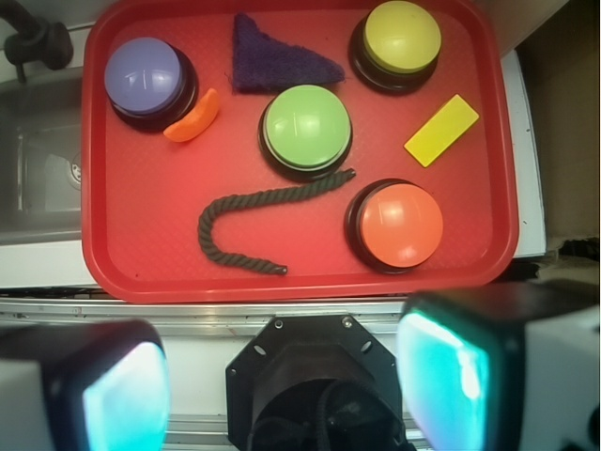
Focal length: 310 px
Give the depth of the red tray at (123, 268) relative to the camera. -> 29.3 centimeters
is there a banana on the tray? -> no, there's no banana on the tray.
What's the depth to the spot at (308, 139)? -> 26.9 centimeters
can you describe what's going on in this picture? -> a tray holds four round domed buttons in different colours, along with a piece of dark rope, a fuzzy purple triangle, a yellow block and a small orange wedge. the gripper's two fingers show at the bottom, with a bright bluish glow on them. part of a sink is visible on the left.
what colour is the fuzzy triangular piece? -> dark purple
Please tell me the depth of the green button at (307, 128) as seen from the camera. -> 26.9 centimeters
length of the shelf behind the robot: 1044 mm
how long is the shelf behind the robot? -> 1044 mm
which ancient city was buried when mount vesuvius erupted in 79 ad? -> pompeii was buried by the eruption, along with nearby herculaneum.
